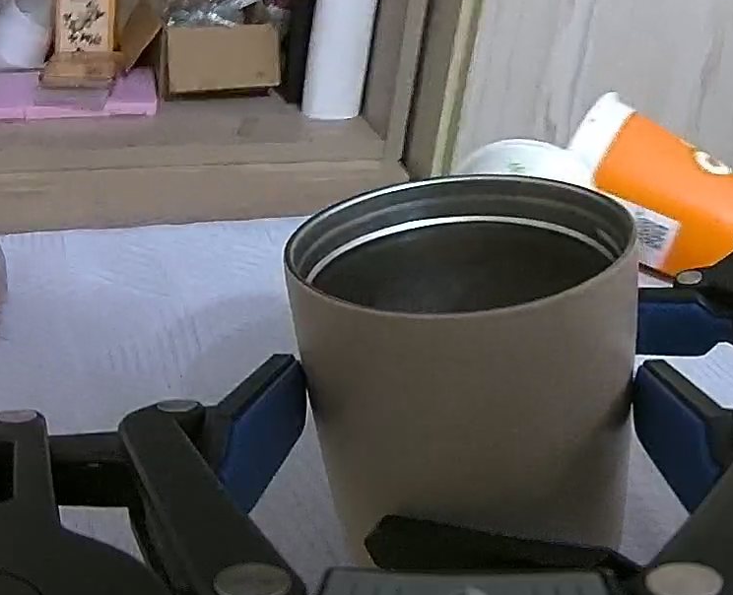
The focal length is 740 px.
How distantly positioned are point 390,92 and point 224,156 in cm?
17.0

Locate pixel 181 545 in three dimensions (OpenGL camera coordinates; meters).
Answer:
(-0.019, -0.026, -0.072)

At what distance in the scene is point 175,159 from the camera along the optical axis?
61.8 cm

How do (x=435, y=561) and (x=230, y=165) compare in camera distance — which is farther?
(x=230, y=165)

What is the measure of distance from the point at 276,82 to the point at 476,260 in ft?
1.98

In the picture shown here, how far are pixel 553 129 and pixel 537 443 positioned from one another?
0.59 m

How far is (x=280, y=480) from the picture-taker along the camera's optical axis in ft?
0.78

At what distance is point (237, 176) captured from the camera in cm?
63.0

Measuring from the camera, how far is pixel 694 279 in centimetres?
18.0

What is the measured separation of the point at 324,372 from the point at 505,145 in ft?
0.77

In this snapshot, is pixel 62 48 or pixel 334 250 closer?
pixel 334 250

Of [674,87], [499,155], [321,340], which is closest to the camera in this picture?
[321,340]

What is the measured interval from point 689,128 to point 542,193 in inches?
25.73

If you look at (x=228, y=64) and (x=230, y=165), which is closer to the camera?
(x=230, y=165)

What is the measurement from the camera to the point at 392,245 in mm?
170

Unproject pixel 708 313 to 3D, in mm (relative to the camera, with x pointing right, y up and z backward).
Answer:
(87, -6, -174)

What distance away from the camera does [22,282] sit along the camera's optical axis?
29.8cm

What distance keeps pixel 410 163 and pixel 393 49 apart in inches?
4.35

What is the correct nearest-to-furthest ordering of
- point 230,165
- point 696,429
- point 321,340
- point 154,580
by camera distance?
1. point 154,580
2. point 696,429
3. point 321,340
4. point 230,165

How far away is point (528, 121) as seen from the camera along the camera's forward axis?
0.65 m

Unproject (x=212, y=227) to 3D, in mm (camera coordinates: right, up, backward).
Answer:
(-76, 33, -358)

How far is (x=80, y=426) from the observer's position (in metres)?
0.24

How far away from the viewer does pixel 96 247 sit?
12.97 inches
